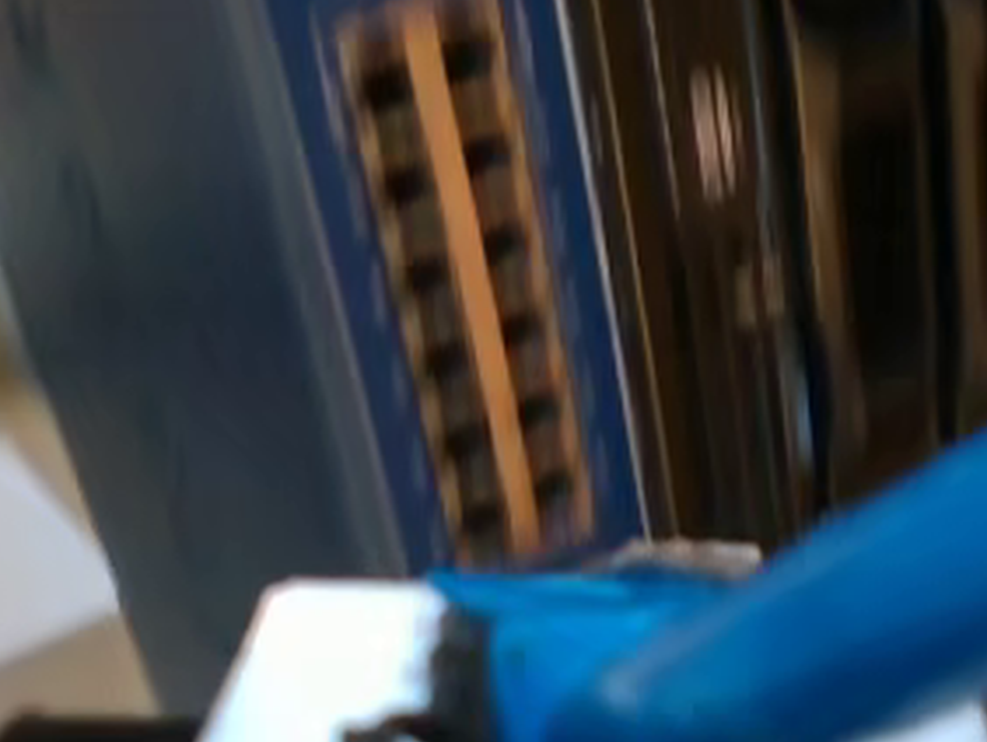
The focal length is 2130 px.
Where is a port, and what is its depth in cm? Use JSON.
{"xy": [421, 61], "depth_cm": 30.2}
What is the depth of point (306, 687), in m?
0.096
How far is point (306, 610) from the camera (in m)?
0.103
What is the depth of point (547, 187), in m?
0.321
